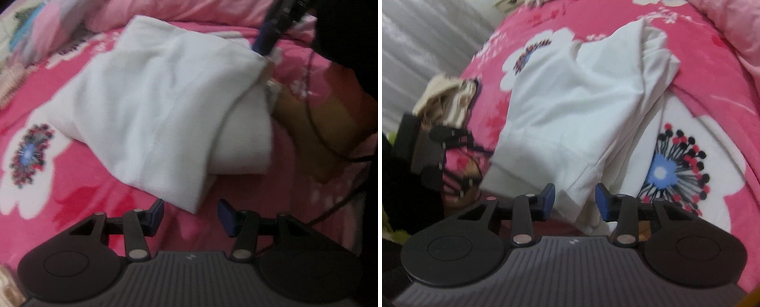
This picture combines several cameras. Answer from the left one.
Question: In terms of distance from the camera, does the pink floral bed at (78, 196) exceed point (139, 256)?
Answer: yes

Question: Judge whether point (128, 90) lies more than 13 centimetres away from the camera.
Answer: yes

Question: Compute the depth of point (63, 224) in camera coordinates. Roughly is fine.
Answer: approx. 16 centimetres

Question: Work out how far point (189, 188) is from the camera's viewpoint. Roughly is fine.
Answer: approx. 16 centimetres

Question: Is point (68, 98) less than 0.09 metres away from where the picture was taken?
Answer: no

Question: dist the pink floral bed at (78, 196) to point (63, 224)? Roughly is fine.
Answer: approx. 4 centimetres

